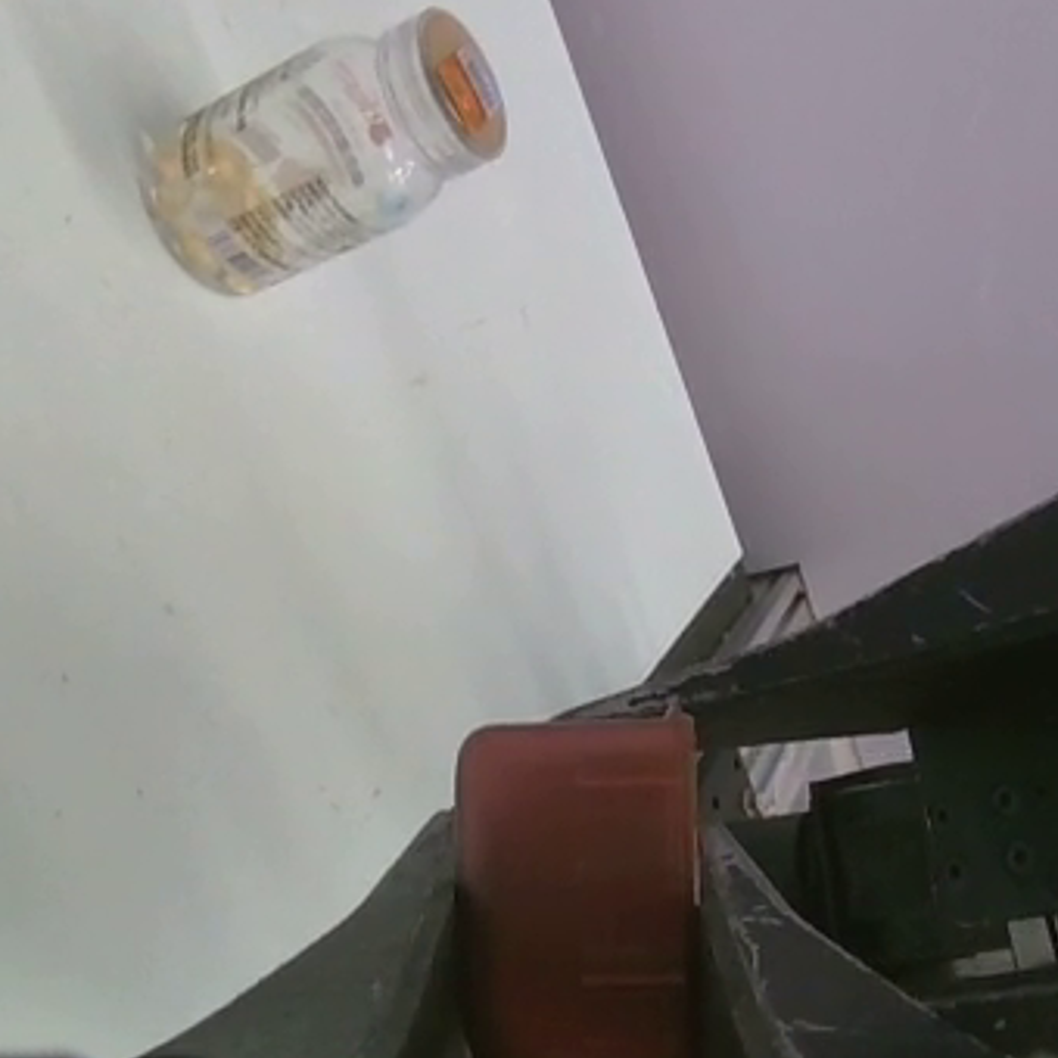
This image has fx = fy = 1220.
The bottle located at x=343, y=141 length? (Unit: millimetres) ~102 mm
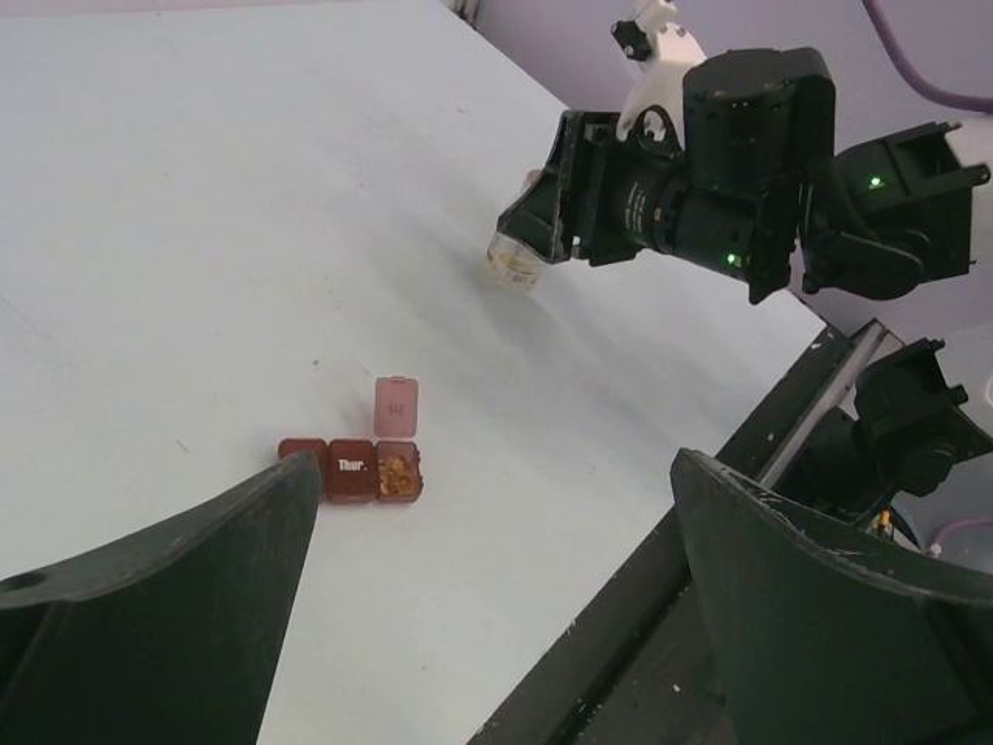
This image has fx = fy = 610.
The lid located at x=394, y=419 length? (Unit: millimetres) ~38 mm
